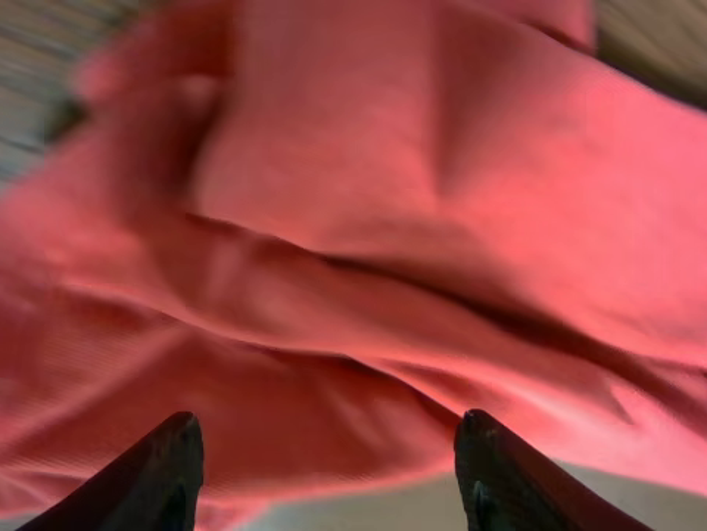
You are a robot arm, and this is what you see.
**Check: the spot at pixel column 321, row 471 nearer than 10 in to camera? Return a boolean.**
True

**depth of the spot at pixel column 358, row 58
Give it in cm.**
Approximately 11 cm.

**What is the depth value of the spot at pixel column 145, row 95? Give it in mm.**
Approximately 102 mm.

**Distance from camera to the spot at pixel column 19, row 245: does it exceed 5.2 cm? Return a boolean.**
True

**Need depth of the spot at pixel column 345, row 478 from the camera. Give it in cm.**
Approximately 13 cm.

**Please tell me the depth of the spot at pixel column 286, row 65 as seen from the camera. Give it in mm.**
Approximately 107 mm.

